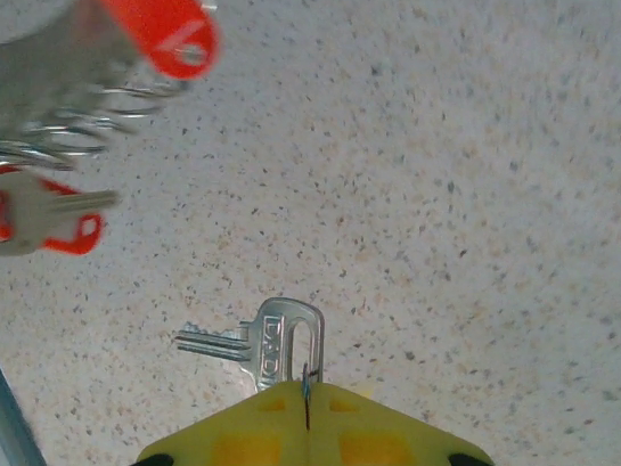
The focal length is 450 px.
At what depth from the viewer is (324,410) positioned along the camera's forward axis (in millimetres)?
76

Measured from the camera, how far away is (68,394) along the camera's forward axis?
0.822 ft

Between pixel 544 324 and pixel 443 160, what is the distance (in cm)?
7.9

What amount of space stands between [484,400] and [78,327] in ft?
0.732

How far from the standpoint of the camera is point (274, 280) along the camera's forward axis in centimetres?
21.8

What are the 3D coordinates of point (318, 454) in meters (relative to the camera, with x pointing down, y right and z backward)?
(0.031, 0.001, -0.062)

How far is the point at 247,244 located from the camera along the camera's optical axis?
22.8 centimetres

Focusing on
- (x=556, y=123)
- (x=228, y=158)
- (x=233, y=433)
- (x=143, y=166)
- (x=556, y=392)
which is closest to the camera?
(x=233, y=433)

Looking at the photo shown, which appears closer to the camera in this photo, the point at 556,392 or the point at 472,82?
the point at 556,392

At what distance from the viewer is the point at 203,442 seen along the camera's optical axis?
66 mm

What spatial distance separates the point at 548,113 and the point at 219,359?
18.6cm

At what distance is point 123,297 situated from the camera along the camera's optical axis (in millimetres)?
251

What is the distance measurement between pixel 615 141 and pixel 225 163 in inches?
7.10

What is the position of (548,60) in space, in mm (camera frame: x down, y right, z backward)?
(-74, 102, -192)

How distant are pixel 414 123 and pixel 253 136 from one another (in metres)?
0.086

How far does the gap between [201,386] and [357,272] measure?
97 millimetres

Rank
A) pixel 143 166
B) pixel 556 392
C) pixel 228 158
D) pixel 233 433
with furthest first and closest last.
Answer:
1. pixel 143 166
2. pixel 228 158
3. pixel 556 392
4. pixel 233 433

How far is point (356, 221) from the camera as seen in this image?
0.683 feet

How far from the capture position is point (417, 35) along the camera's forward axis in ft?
0.716

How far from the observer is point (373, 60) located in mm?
224

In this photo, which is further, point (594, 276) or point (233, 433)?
point (594, 276)

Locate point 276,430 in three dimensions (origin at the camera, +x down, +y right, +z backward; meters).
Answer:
(0.031, -0.005, -0.070)

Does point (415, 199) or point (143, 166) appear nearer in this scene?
point (415, 199)
